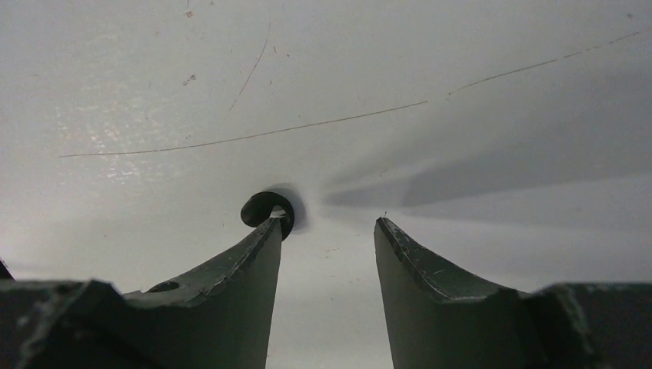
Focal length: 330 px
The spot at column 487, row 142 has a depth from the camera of 0.137 m.
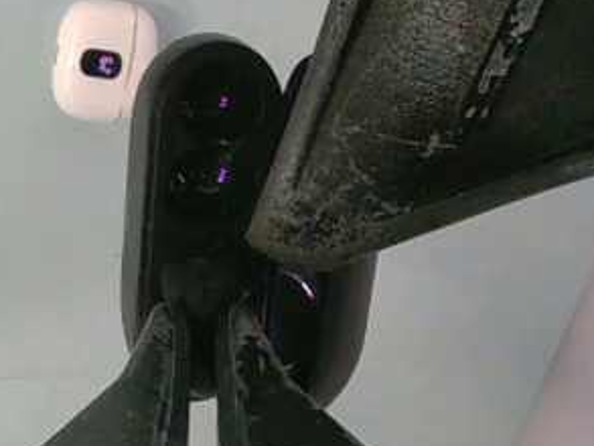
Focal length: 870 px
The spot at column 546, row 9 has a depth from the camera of 0.111 m.
